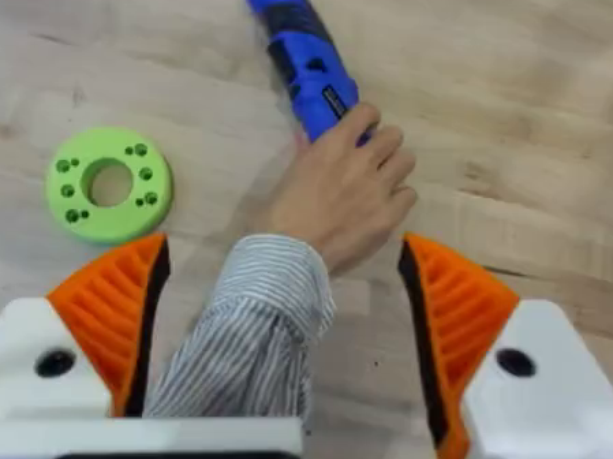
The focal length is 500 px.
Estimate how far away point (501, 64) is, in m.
0.402
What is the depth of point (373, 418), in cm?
45.3
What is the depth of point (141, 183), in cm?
37.5
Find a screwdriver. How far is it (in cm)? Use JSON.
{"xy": [309, 64], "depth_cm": 34.5}
